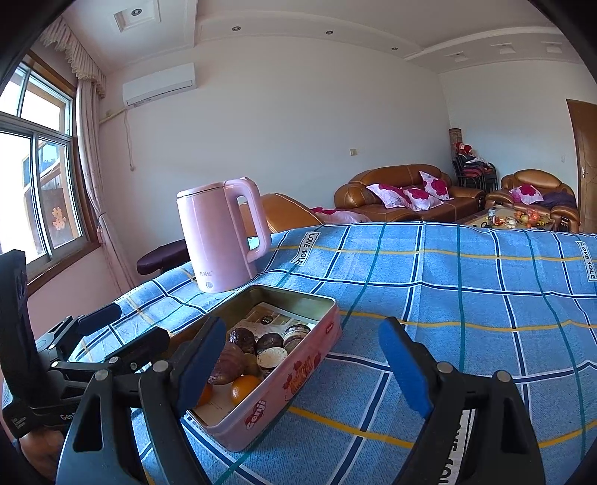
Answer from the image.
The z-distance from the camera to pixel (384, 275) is 36.6 cm.
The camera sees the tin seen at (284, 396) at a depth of 18.3 cm.
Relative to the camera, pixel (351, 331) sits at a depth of 27.2 cm.
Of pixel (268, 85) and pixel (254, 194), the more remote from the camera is pixel (268, 85).
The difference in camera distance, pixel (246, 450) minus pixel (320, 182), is -241.6 cm.
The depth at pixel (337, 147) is 251.9 cm.
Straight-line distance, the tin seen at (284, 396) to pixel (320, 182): 258.1 cm.
